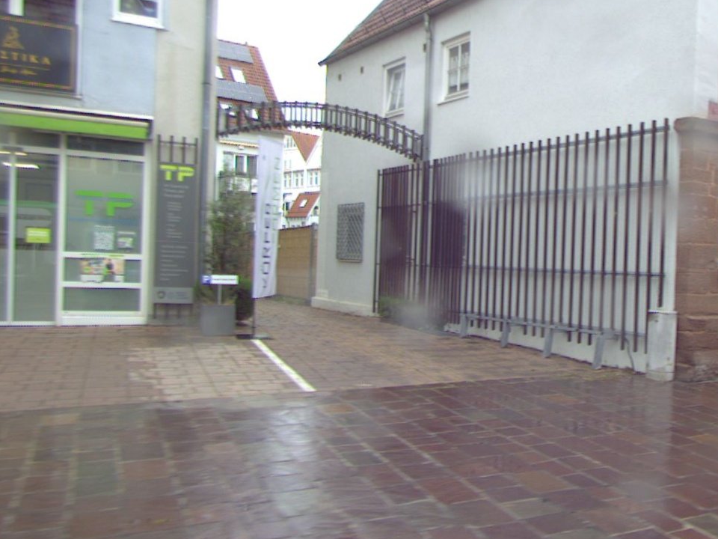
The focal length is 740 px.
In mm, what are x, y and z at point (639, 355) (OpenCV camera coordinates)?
(3525, 1049, 8836)

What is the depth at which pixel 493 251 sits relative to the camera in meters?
11.7

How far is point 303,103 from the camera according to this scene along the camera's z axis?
13323mm

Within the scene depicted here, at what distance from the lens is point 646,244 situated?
8853 millimetres

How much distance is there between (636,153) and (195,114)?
7.22 meters

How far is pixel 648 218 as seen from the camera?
28.8 feet

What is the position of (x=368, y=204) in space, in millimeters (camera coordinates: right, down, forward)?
(245, -1312, 15861)

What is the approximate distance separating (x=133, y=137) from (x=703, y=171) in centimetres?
875

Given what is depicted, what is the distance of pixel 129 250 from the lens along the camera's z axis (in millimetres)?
12614

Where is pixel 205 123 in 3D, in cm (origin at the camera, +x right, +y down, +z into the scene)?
(-243, -229, 1276)

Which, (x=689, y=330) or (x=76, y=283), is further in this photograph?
(x=76, y=283)

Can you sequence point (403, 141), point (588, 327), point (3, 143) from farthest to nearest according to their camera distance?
point (403, 141), point (3, 143), point (588, 327)

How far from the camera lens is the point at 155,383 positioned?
7.96m

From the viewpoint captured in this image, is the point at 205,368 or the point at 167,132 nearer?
the point at 205,368

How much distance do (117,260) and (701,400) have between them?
909cm

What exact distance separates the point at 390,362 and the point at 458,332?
2.96m

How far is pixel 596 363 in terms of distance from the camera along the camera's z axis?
9.17 metres

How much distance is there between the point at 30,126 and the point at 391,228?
615 centimetres

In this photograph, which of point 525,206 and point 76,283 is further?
point 76,283

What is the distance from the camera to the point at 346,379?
822cm

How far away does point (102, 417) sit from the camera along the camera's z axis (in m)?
12.5

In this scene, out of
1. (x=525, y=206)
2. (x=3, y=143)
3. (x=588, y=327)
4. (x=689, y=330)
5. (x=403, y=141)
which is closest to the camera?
(x=689, y=330)

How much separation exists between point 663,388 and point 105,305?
8.67 metres
